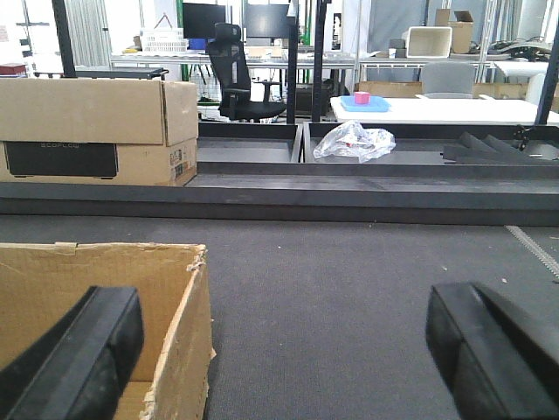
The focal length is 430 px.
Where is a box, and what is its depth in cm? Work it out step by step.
Location: (120, 131)
Edge pixels: (97, 183), (99, 80)
Size in pixels = sqrt((99 - 97)**2 + (183 - 80)**2) = 103 px
True size ~ 22.0 cm
Depth = focal length * true size / size in pixels = 430 * 22.0 / 103 = 91.8 cm
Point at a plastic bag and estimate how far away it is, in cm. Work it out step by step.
Location: (348, 139)
Edge pixels: (324, 138), (395, 145)
Size in pixels = sqrt((395 - 324)**2 + (145 - 138)**2) = 71 px
True size ~ 26.2 cm
Depth = focal length * true size / size in pixels = 430 * 26.2 / 71 = 158.7 cm
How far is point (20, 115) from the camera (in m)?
0.892
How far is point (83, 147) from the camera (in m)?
0.920
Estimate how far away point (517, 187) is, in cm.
109.1
